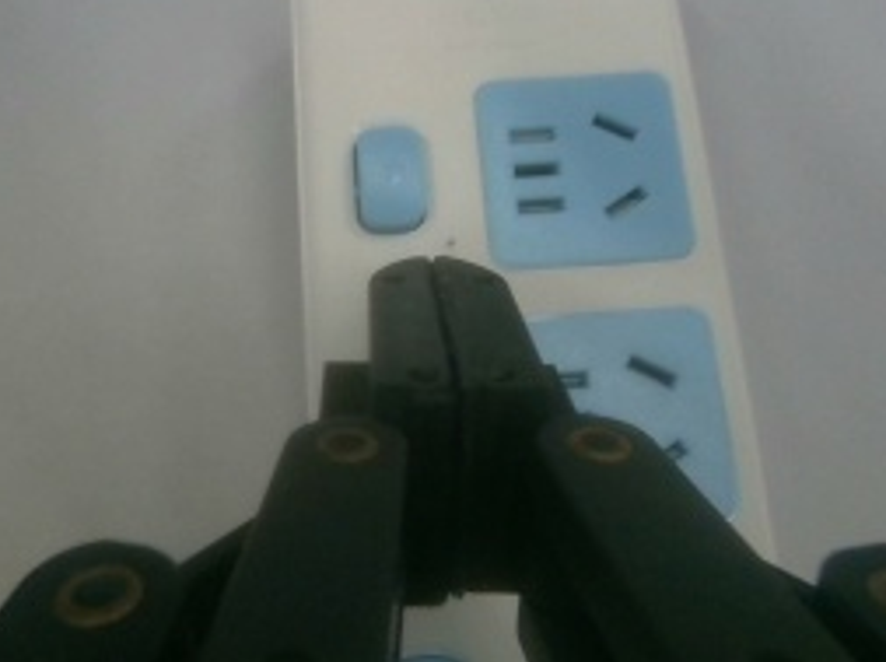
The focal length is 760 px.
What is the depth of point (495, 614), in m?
0.113
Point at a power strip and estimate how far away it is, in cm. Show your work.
Location: (502, 138)
Endpoints: (303, 254), (716, 236)
Span in pixels = √((716 - 303)² + (254 - 236)²) = 413 px
Physical span ≈ 6.9 cm
Depth = focal length × physical span / span in pixels = 760 × 6.9 / 413 = 12.7 cm
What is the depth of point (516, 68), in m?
0.135
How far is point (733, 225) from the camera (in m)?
0.158
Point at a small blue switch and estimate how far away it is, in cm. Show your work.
Location: (393, 173)
Endpoints: (392, 127), (392, 232)
Span in pixels = 232 - 127 = 105 px
Physical span ≈ 1.9 cm
Depth = focal length × physical span / span in pixels = 760 × 1.9 / 105 = 13.8 cm
